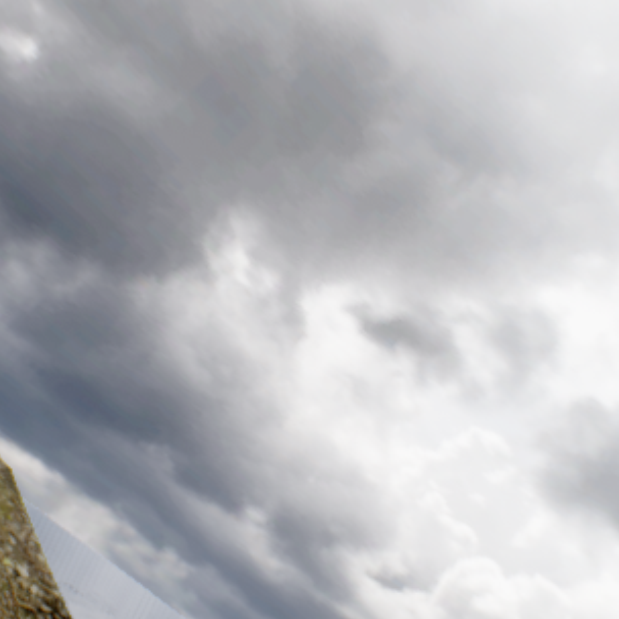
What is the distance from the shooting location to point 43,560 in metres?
51.2

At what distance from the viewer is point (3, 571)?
152ft

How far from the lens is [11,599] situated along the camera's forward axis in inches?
1777

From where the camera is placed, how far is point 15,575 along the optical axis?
47.4 meters

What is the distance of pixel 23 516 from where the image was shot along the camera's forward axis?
54.2 m
